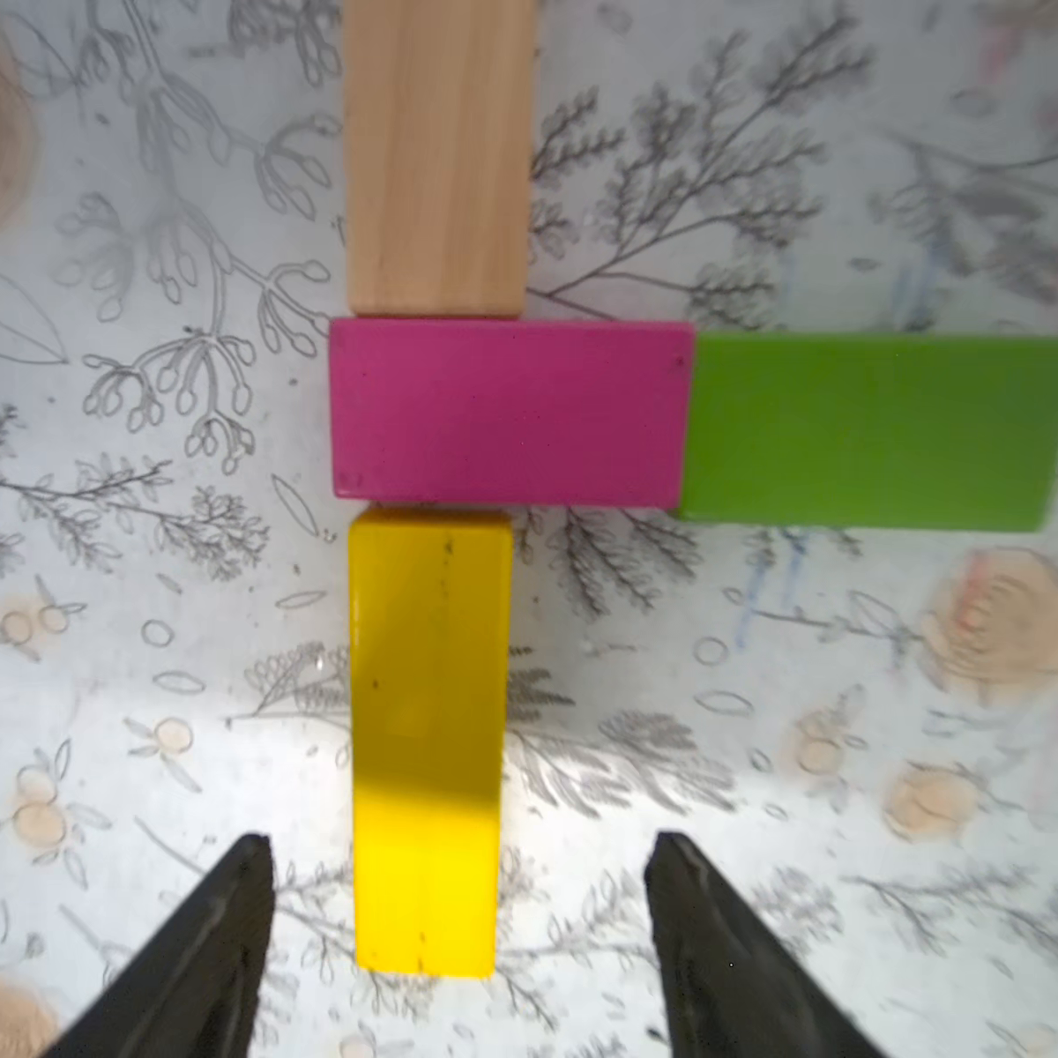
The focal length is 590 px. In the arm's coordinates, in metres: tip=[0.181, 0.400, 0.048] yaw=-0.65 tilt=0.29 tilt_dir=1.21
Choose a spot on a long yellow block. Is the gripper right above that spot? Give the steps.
Long yellow block: pixel (428, 733)
Spot straight below the gripper: (474, 785)
Gap right in the picture ~ -0.009 m
Gap up in the picture ~ 0.011 m
Picture right, in the arm's axes = (cos(yaw), sin(yaw)) = (cos(-0.65), sin(-0.65)) = (0.796, -0.605)
Picture up, in the arm's axes = (-sin(yaw), cos(yaw)) = (0.605, 0.796)
Move = gap right * picture right + gap up * picture up = -0.009 * (0.796, -0.605) + 0.011 * (0.605, 0.796) = (-0.001, 0.014) m
New position = tip + move = (0.181, 0.400) + (-0.001, 0.014) = (0.180, 0.414) m
Distance to move = sqrt((-0.001)**2 + 0.014**2) = 0.014 m
Lined up (within 0.02 m)? 0.014 < 0.02, so yes
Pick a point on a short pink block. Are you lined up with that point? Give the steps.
Short pink block: pixel (507, 412)
Spot straight below the gripper: (474, 785)
Gap right in the picture ~ 0.005 m
Gap up in the picture ~ 0.066 m
Picture right, in the arm's axes = (cos(yaw), sin(yaw)) = (cos(-0.65), sin(-0.65)) = (0.796, -0.605)
Picture up, in the arm's axes = (-sin(yaw), cos(yaw)) = (0.605, 0.796)
Move = gap right * picture right + gap up * picture up = 0.005 * (0.796, -0.605) + 0.066 * (0.605, 0.796) = (0.044, 0.050) m
New position = tip + move = (0.181, 0.400) + (0.044, 0.050) = (0.225, 0.450) m
Distance to move = sqrt(0.044**2 + 0.050**2) = 0.067 m
Lined up (within 0.02 m)? 0.067 >= 0.02, so no
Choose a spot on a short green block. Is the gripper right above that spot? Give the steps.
Short green block: pixel (877, 429)
Spot straight below the gripper: (474, 785)
Gap right in the picture ~ 0.065 m
Gap up in the picture ~ 0.065 m
Picture right, in the arm's axes = (cos(yaw), sin(yaw)) = (cos(-0.65), sin(-0.65)) = (0.796, -0.605)
Picture up, in the arm's axes = (-sin(yaw), cos(yaw)) = (0.605, 0.796)
Move = gap right * picture right + gap up * picture up = 0.065 * (0.796, -0.605) + 0.065 * (0.605, 0.796) = (0.091, 0.012) m
New position = tip + move = (0.181, 0.400) + (0.091, 0.012) = (0.272, 0.412) m
Distance to move = sqrt(0.091**2 + 0.012**2) = 0.092 m
Lined up (within 0.02 m)? 0.092 >= 0.02, so no
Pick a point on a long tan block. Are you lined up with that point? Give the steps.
Long tan block: pixel (437, 155)
Spot straight below the gripper: (474, 785)
Gap right in the picture ~ -0.007 m
Gap up in the picture ~ 0.104 m
Picture right, in the arm's axes = (cos(yaw), sin(yaw)) = (cos(-0.65), sin(-0.65)) = (0.796, -0.605)
Picture up, in the arm's axes = (-sin(yaw), cos(yaw)) = (0.605, 0.796)
Move = gap right * picture right + gap up * picture up = -0.007 * (0.796, -0.605) + 0.104 * (0.605, 0.796) = (0.057, 0.087) m
New position = tip + move = (0.181, 0.400) + (0.057, 0.087) = (0.238, 0.487) m
Distance to move = sqrt(0.057**2 + 0.087**2) = 0.104 m
Lined up (within 0.02 m)? 0.104 >= 0.02, so no
